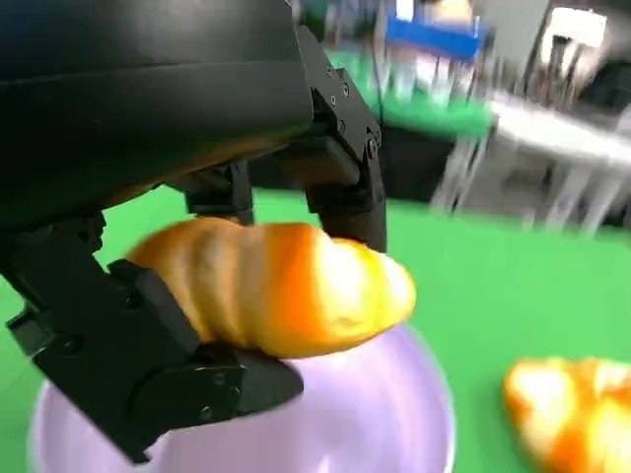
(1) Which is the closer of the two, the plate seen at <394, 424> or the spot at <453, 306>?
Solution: The plate seen at <394, 424>.
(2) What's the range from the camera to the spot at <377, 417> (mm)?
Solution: Around 205 mm.
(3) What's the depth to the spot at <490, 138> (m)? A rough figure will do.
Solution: Around 0.85 m.
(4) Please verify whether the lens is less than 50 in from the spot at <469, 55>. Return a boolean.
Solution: True
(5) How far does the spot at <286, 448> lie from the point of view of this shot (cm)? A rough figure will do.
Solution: Around 18 cm.
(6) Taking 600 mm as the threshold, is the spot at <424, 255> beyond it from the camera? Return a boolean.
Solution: False
